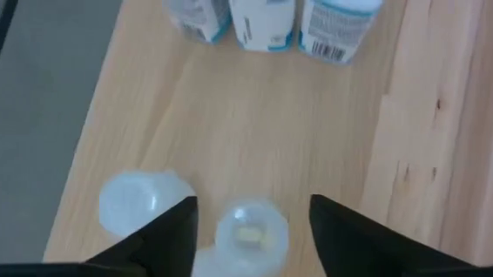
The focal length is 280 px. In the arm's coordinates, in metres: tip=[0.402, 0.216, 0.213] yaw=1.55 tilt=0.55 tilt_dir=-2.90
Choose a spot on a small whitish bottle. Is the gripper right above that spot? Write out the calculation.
Small whitish bottle: at (338, 20)
Spot straight below the gripper: (261, 210)
Gap right in the image ≈ 0.042 m
Gap up in the image ≈ 0.093 m
Image right, in the arm's axes = (cos(yaw), sin(yaw)) = (cos(1.55), sin(1.55)) = (0.021, 1.000)
Image up, in the arm's axes = (-sin(yaw), cos(yaw)) = (-1.000, 0.021)
Move = gap right · image right + gap up · image up = 0.042 · (0.021, 1.000) + 0.093 · (-1.000, 0.021) = (-0.092, 0.044) m
Goal = tip + move = (0.402, 0.216) + (-0.092, 0.044) = (0.310, 0.260) m
Distance to move = √((-0.092)² + 0.044²) = 0.102 m
Lined up (within 0.02 m)? 0.102 ≥ 0.02, so no
